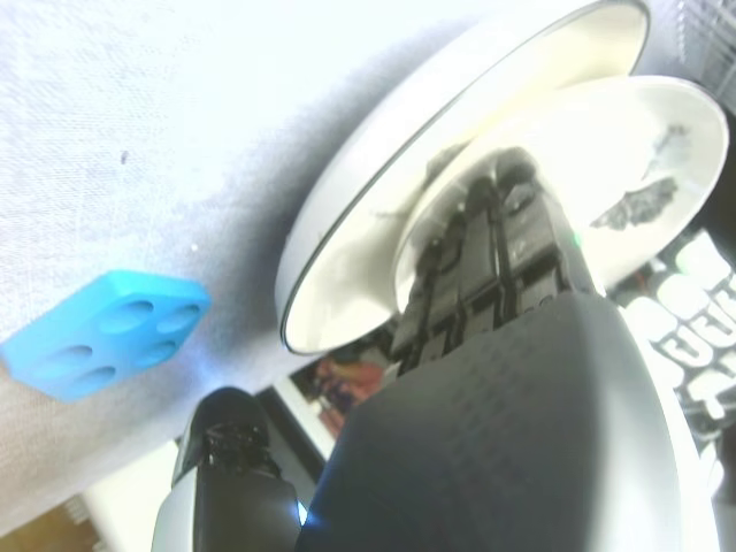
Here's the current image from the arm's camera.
1. What distance separates the surface at [262, 129] from the camera? Measure in inches. A rough figure will do.
3 in.
2. What's the camera depth reading for the surface at [177, 148]? Measure in inches. A rough figure will do.
3 in.
3. Who is nearer to the camera, the surface at [5, 390] or the surface at [44, 246]?
The surface at [44, 246].
